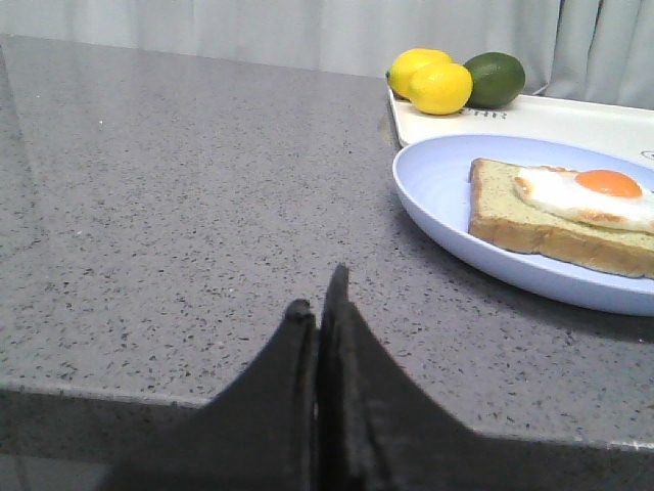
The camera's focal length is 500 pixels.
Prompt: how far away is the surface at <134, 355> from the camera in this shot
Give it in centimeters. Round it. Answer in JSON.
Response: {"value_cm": 20}

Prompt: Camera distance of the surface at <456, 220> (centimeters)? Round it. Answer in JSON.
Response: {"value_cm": 33}

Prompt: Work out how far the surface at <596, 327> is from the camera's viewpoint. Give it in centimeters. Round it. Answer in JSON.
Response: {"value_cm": 25}

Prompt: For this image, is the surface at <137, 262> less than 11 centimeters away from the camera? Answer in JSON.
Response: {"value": false}

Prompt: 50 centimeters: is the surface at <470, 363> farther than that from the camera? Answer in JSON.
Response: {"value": false}

